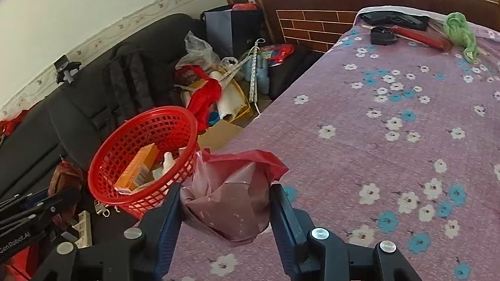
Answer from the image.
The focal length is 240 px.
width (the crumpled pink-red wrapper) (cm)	3.7
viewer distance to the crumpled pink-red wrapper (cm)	9.1
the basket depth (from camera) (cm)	40.5
